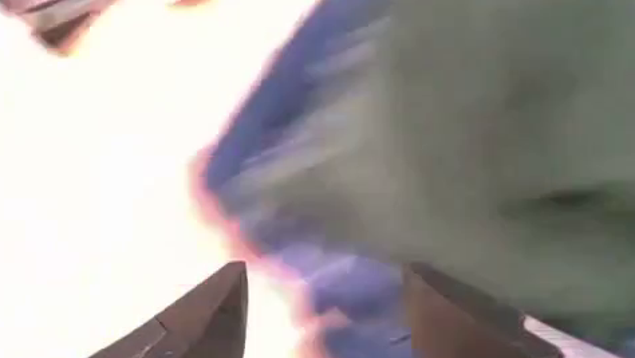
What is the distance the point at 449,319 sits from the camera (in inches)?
3.20

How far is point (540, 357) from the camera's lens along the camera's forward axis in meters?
0.062

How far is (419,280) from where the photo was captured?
0.306 ft

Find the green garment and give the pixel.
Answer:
(551, 122)

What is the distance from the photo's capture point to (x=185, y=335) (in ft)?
0.206

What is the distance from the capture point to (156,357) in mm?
56

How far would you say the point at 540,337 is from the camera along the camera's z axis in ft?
0.227
